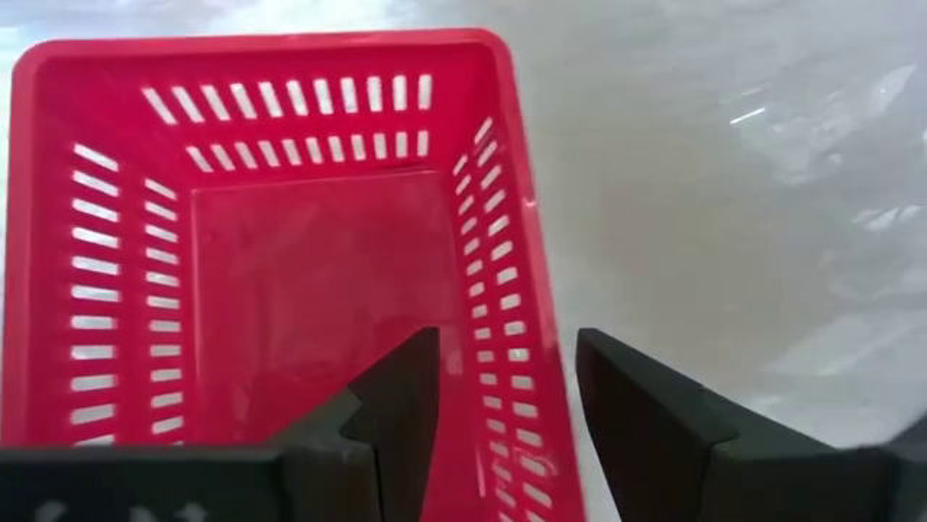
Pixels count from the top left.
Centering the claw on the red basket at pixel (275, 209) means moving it 7.7 centimeters left and 1.8 centimeters up.
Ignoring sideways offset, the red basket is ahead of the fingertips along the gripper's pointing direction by 6.3 centimeters.
